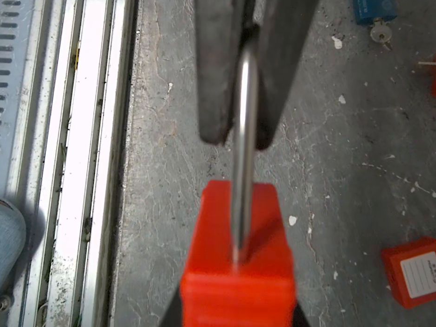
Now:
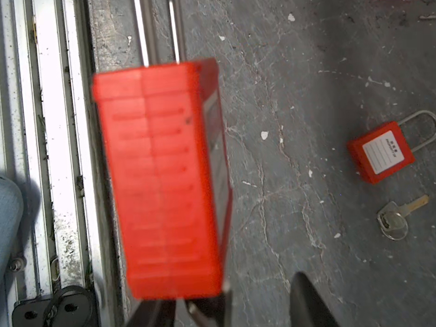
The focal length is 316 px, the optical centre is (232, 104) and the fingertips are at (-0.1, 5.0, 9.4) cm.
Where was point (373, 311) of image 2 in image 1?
out of view
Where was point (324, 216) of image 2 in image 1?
out of view
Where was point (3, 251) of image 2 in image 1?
out of view
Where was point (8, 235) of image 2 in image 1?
[1, 272]
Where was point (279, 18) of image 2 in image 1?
[329, 97]
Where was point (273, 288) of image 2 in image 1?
out of view
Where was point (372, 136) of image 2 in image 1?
[413, 253]
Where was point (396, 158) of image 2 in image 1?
out of view
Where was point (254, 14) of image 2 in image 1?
[304, 88]
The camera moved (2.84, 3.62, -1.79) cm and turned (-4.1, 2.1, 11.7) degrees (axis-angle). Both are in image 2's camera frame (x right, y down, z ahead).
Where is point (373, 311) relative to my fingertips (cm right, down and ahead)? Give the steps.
In image 1: out of view, so can't triangulate
Estimated depth ≈ 29.1 cm
Right of the camera ≈ 13.1 cm
Down from the camera ≈ 17.9 cm
Offset = (right, down, depth) - fingertips = (13.1, 17.9, 29.1) - (-0.1, 5.0, 9.4) = (13.2, 12.9, 19.7) cm
Would the fingertips close on that exact spot? no
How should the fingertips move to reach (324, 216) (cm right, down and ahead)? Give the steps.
In image 1: out of view, so can't triangulate
Estimated depth ≈ 29.8 cm
Right of the camera ≈ 8.7 cm
Down from the camera ≈ 9.9 cm
Offset = (right, down, depth) - fingertips = (8.7, 9.9, 29.8) - (-0.1, 5.0, 9.4) = (8.8, 4.9, 20.4) cm
Would the fingertips close on that exact spot? no
